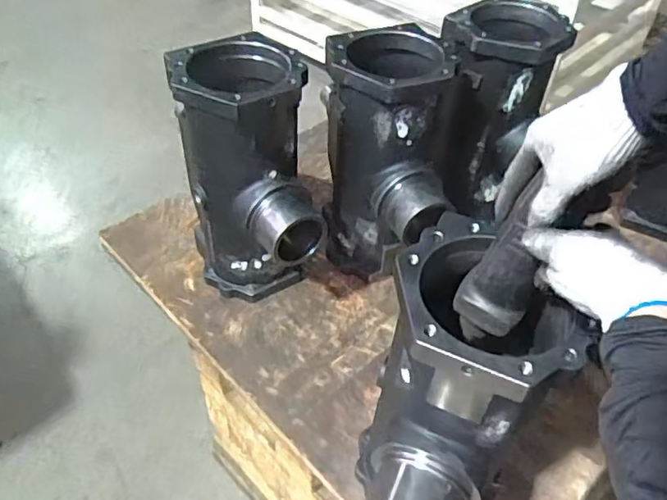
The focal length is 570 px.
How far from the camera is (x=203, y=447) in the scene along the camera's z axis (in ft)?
4.354

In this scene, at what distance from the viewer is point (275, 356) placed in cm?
94.8

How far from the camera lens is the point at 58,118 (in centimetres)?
238.0

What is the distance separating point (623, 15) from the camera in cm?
215.4

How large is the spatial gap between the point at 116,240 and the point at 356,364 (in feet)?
1.783

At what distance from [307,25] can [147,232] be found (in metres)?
1.936

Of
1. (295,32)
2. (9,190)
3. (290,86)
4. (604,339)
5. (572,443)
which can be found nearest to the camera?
(604,339)

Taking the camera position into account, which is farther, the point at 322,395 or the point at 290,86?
the point at 322,395

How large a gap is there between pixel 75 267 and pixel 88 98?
1060 mm

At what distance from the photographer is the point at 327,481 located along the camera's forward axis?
2.679 ft

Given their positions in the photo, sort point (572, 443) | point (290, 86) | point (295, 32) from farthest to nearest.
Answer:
point (295, 32) → point (572, 443) → point (290, 86)

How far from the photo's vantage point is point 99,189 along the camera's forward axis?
207.3 centimetres

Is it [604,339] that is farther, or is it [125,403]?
[125,403]

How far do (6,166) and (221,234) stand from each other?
5.301 ft

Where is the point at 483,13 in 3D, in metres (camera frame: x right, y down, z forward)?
(0.263, -0.415, 0.998)

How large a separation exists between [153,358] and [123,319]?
0.176 m

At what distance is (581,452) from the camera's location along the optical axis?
85.5 centimetres

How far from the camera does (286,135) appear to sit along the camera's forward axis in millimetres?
847

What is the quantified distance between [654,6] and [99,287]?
2307 millimetres

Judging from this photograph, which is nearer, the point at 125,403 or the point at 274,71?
the point at 274,71

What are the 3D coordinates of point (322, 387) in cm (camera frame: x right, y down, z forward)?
(-1.7, 22.2, 91.8)

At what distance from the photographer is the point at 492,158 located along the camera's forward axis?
104.2 cm

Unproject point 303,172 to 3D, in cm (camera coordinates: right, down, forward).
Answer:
(-7.2, -18.3, 134.3)
